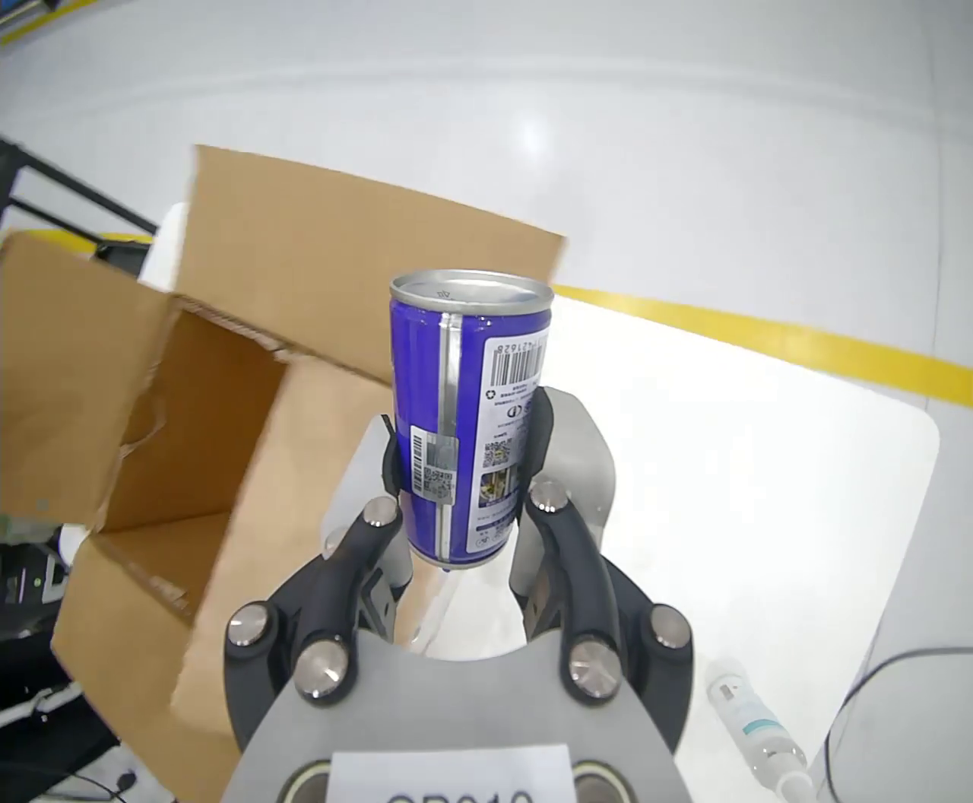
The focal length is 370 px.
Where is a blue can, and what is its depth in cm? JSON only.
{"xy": [467, 333], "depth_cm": 8.6}
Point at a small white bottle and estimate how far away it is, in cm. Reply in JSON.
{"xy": [775, 760], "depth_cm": 22.9}
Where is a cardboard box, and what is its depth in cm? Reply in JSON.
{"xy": [137, 405], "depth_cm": 31.4}
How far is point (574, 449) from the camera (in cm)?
9.3
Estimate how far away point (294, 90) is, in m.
1.290
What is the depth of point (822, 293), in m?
0.875
